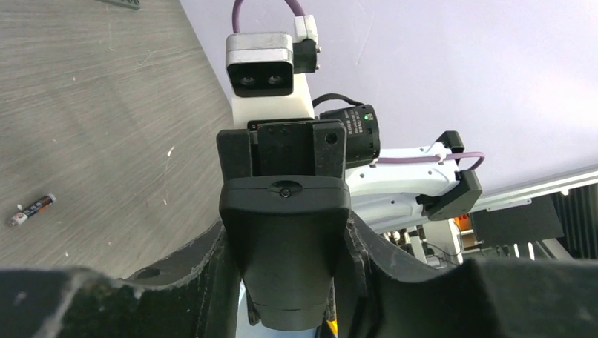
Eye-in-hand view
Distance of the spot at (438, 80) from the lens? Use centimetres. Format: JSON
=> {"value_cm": 70.9}
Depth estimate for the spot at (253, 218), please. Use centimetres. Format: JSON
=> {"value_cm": 10.0}
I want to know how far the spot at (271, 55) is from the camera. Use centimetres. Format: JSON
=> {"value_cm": 19.3}
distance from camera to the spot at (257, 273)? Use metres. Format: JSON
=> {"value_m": 0.119}
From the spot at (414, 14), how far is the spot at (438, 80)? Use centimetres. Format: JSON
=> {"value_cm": 15.0}
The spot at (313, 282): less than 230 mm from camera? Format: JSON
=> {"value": true}
